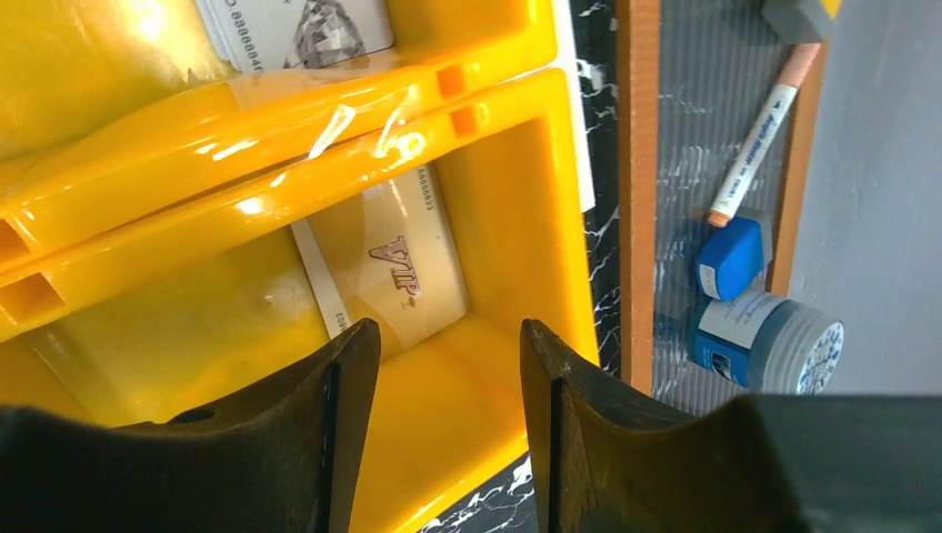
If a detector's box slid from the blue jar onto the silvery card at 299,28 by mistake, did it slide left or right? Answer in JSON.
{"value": "left"}
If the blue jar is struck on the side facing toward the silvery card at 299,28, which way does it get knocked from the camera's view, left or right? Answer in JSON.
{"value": "right"}
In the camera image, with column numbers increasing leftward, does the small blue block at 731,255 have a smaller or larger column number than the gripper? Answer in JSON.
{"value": "smaller"}
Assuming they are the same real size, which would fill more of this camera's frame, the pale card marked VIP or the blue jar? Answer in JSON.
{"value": "the pale card marked VIP"}
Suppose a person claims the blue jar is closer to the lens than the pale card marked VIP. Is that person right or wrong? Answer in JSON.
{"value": "wrong"}
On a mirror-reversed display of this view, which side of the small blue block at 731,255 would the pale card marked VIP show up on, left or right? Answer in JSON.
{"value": "right"}
